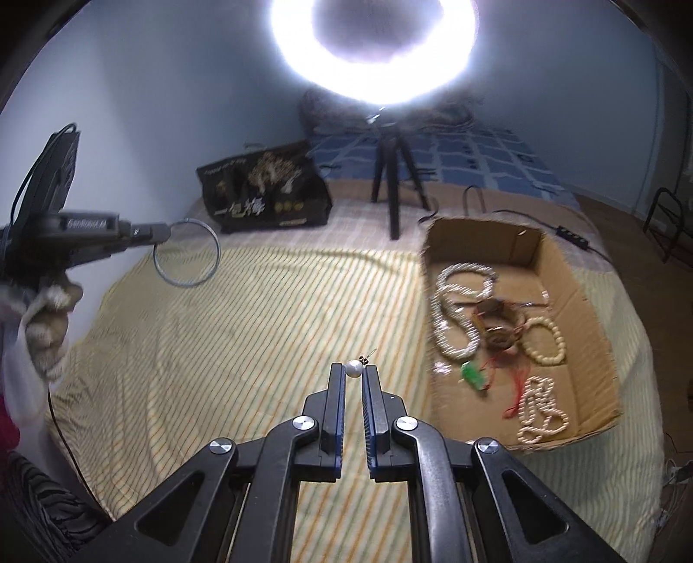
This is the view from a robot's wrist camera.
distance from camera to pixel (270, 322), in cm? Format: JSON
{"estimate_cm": 30.9}
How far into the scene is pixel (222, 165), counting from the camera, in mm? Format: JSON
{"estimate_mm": 388}
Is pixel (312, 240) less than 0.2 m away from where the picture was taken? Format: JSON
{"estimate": false}
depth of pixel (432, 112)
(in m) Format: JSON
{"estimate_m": 0.835}
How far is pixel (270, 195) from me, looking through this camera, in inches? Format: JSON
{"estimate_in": 16.4}
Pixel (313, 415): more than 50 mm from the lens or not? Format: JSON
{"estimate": true}
